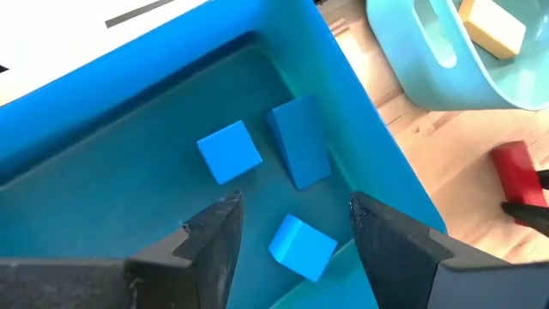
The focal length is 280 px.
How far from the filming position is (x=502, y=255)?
0.828 feet

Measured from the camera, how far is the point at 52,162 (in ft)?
0.559

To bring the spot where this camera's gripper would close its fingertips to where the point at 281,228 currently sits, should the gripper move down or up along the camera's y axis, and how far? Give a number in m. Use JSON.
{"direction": "down", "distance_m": 0.031}

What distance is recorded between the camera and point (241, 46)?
198 millimetres

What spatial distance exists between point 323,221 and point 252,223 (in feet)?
0.180

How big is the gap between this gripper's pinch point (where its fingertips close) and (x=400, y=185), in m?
0.090

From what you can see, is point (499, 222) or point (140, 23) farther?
point (499, 222)

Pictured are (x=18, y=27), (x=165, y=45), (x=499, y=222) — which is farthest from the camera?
(x=499, y=222)

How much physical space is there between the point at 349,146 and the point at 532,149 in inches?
8.36

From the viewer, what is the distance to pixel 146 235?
0.182 metres

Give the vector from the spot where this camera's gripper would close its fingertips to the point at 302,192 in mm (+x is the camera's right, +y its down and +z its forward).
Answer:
(9, 8, 100)

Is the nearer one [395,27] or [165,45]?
[165,45]

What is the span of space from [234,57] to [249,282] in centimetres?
16.1

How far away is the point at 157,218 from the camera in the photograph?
0.604 feet

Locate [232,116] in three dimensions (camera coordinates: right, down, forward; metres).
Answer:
(-0.032, -0.029, 0.198)

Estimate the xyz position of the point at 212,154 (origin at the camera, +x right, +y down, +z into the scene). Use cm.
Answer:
(-3.8, -0.2, 16.4)

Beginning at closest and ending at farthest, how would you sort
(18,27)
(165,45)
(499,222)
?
(165,45) < (18,27) < (499,222)

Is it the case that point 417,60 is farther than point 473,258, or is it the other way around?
point 417,60

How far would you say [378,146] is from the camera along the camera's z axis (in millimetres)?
166

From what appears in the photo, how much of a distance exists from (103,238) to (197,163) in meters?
0.075

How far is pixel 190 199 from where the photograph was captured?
0.623ft

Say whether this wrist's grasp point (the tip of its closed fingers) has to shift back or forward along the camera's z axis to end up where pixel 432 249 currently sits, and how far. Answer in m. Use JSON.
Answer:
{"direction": "back", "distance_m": 0.045}

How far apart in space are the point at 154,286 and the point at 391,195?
173 millimetres

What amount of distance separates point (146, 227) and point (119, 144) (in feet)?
0.186

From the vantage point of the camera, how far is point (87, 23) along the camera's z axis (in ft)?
0.587

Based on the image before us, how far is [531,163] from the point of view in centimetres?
24.4

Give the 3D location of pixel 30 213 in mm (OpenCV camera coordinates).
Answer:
(-149, 34, 167)
